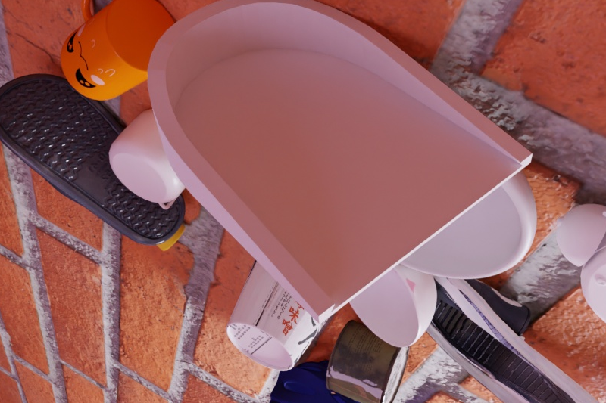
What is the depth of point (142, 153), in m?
0.753
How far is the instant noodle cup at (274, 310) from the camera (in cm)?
80.8
